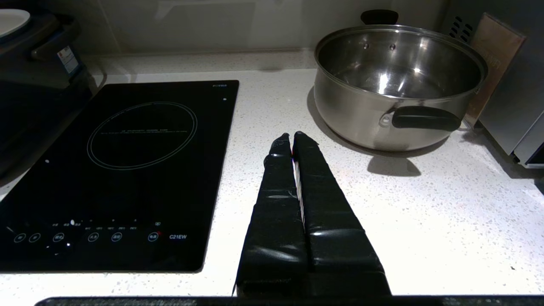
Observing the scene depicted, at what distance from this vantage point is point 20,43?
1.309ft

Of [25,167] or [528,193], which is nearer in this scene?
[528,193]

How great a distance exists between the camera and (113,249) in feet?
0.98

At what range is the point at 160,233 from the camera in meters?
0.31

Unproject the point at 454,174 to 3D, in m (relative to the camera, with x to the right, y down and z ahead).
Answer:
(0.230, 0.026, 0.345)

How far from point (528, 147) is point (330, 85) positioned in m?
0.24

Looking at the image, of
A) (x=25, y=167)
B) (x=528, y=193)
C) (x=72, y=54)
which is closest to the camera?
(x=528, y=193)

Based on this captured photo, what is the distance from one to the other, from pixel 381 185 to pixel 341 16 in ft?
1.23

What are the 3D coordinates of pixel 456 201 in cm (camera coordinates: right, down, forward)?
(21.5, 5.6, 31.9)

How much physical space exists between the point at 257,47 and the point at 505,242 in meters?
0.53

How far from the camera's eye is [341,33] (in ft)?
1.43

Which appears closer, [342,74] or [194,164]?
[194,164]

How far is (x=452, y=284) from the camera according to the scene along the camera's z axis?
25.6cm

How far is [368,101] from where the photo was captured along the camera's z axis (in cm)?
32.0

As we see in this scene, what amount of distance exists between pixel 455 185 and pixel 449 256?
0.10 meters

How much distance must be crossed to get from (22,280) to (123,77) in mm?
403

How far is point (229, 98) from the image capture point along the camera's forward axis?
0.48 metres

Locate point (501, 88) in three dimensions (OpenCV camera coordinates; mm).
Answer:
(298, -86, 354)

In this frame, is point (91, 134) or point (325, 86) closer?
point (325, 86)

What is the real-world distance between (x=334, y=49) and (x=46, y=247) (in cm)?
46.5

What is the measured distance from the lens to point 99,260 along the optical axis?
29.2cm

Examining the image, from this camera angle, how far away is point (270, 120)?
0.44 meters

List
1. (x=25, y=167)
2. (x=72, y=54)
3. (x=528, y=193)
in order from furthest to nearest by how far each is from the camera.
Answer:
1. (x=72, y=54)
2. (x=25, y=167)
3. (x=528, y=193)
